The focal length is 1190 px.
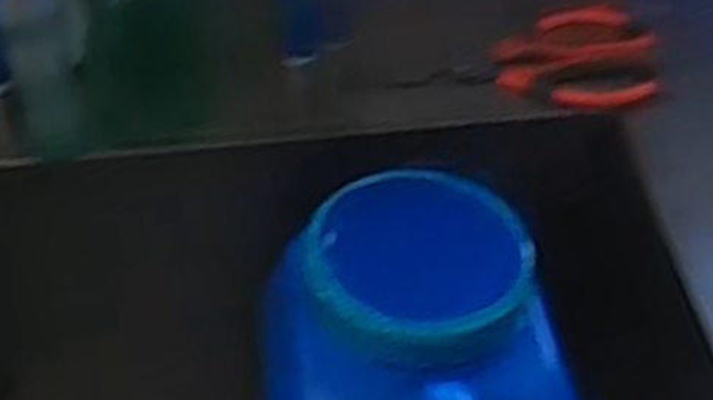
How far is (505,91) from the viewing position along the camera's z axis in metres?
0.805

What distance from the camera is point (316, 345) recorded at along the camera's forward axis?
639 mm

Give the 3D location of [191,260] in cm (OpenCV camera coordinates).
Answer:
(-15.0, 5.6, 107.4)

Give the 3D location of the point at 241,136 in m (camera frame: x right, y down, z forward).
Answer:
(-0.077, -0.043, 0.797)

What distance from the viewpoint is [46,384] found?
103.6 cm

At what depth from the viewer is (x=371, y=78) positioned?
801mm

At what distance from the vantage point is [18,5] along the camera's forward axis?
0.669 m

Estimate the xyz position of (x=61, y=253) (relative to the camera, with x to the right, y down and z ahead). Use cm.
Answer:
(-26.1, 4.8, 103.5)

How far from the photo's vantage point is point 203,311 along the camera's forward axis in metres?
1.081

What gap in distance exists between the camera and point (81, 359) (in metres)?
1.051

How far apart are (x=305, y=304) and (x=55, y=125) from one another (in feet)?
0.690

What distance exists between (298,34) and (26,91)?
6.95 inches

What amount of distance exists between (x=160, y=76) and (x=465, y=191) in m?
0.222

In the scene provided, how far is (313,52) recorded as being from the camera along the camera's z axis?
2.511 ft

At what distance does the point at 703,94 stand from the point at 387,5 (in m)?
0.208

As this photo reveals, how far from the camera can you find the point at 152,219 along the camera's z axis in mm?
1060
